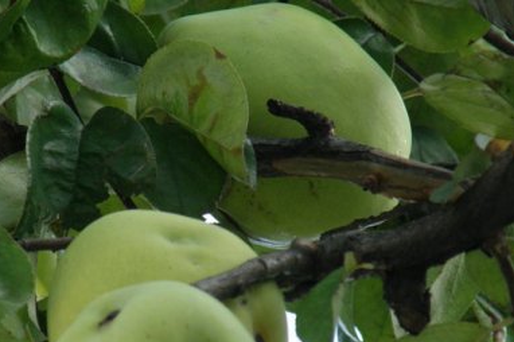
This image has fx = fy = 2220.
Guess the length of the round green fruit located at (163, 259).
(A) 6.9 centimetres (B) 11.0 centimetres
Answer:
A
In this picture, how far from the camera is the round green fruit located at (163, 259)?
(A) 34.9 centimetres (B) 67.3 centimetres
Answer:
B
